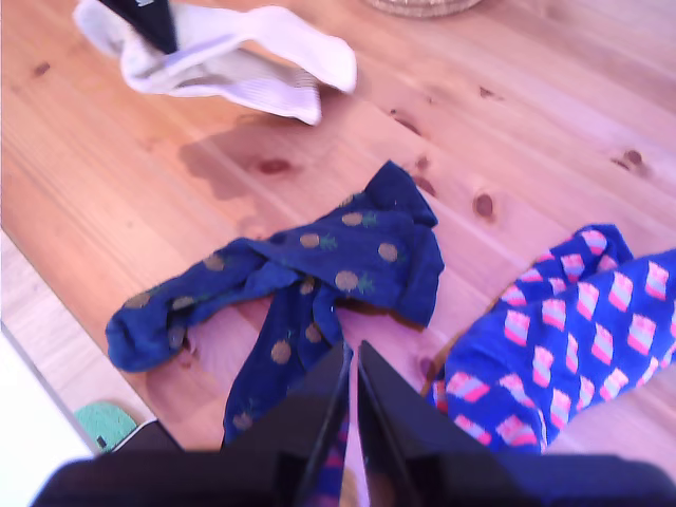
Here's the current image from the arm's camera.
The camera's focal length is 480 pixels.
Looking at the surface at (386, 56) and the surface at (608, 172), what sits nearer the lens is the surface at (608, 172).
The z-distance from the camera to the surface at (119, 319) is 30.4 cm.
Comparing how far the surface at (37, 116) and the surface at (256, 325) are from the camera, the nearer is the surface at (256, 325).
The segment joining the surface at (256, 325) and the surface at (5, 326) has a length of 18.7 cm.
From the viewpoint of this photo, the surface at (5, 326) is 35.8 cm away.
Measured point to point, the surface at (511, 224) and the surface at (386, 56) are 23.3 cm apart.
